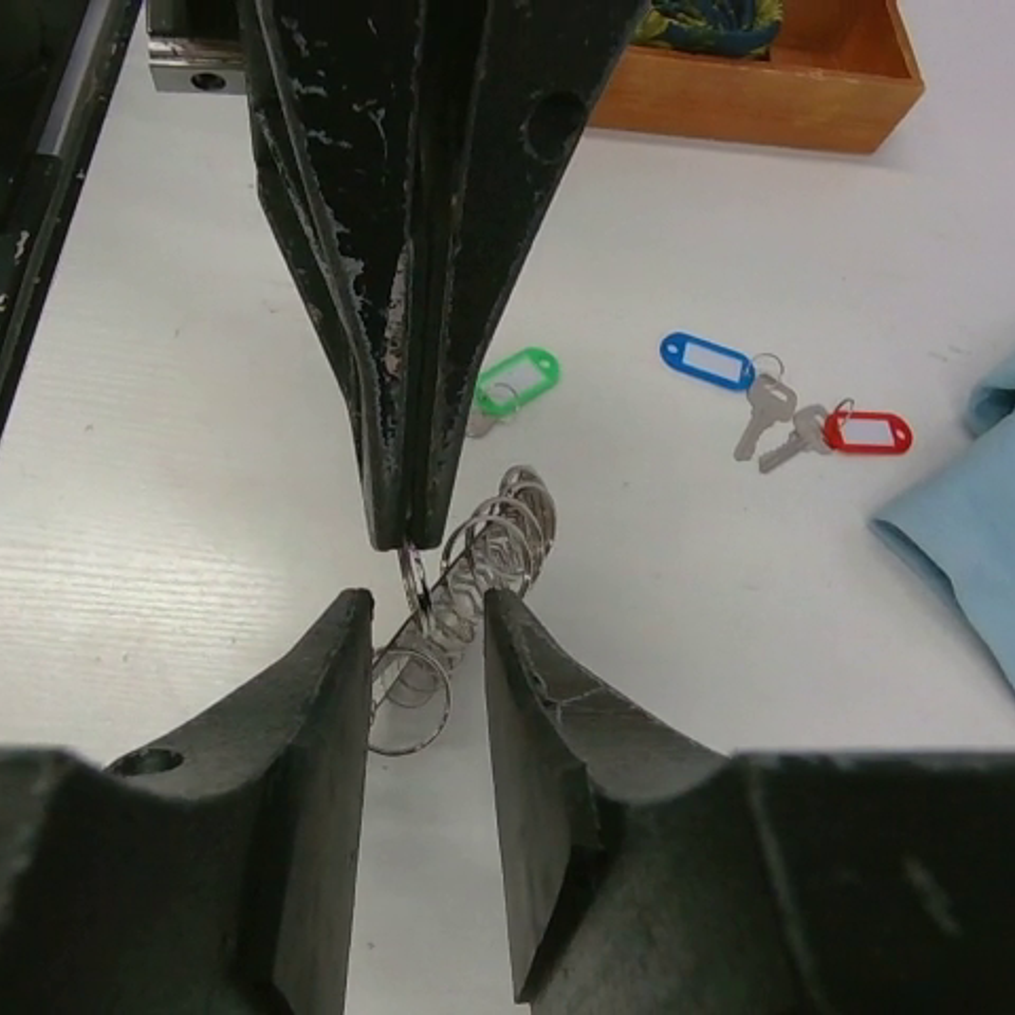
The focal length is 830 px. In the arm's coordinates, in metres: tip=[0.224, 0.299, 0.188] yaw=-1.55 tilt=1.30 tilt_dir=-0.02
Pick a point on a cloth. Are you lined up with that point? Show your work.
Cloth: at (1011, 529)
Going straight down, the gripper lands at: (349, 739)
Offset right in the picture ≈ 0.279 m
Offset up in the picture ≈ 0.089 m
Picture right, in the arm's axes = (cos(yaw), sin(yaw)) = (cos(-1.55), sin(-1.55)) = (0.021, -1.000)
Picture up, in the arm's axes = (-sin(yaw), cos(yaw)) = (1.000, 0.021)
Move = offset right × picture right + offset up × picture up = 0.279 × (0.021, -1.000) + 0.089 × (1.000, 0.021) = (0.095, -0.277) m
Goal = tip + move = (0.224, 0.299) + (0.095, -0.277) = (0.319, 0.022) m
Length of the move = √(0.095² + (-0.277)²) = 0.293 m
Lined up (within 0.02 m)? 0.293 ≥ 0.02, so no
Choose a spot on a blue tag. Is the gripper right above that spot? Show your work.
Blue tag: at (686, 354)
Going straight down, the gripper lands at: (349, 739)
Offset right in the picture ≈ 0.156 m
Offset up in the picture ≈ 0.188 m
Picture right, in the arm's axes = (cos(yaw), sin(yaw)) = (cos(-1.55), sin(-1.55)) = (0.021, -1.000)
Picture up, in the arm's axes = (-sin(yaw), cos(yaw)) = (1.000, 0.021)
Move = offset right × picture right + offset up × picture up = 0.156 × (0.021, -1.000) + 0.188 × (1.000, 0.021) = (0.191, -0.152) m
Goal = tip + move = (0.224, 0.299) + (0.191, -0.152) = (0.415, 0.147) m
Length of the move = √(0.191² + (-0.152)²) = 0.244 m
Lined up (within 0.02 m)? 0.244 ≥ 0.02, so no
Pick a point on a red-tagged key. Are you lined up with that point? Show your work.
Red-tagged key: at (855, 432)
Going straight down, the gripper lands at: (349, 739)
Offset right in the picture ≈ 0.239 m
Offset up in the picture ≈ 0.150 m
Picture right, in the arm's axes = (cos(yaw), sin(yaw)) = (cos(-1.55), sin(-1.55)) = (0.021, -1.000)
Picture up, in the arm's axes = (-sin(yaw), cos(yaw)) = (1.000, 0.021)
Move = offset right × picture right + offset up × picture up = 0.239 × (0.021, -1.000) + 0.150 × (1.000, 0.021) = (0.155, -0.236) m
Goal = tip + move = (0.224, 0.299) + (0.155, -0.236) = (0.379, 0.063) m
Length of the move = √(0.155² + (-0.236)²) = 0.282 m
Lined up (within 0.02 m)? 0.282 ≥ 0.02, so no
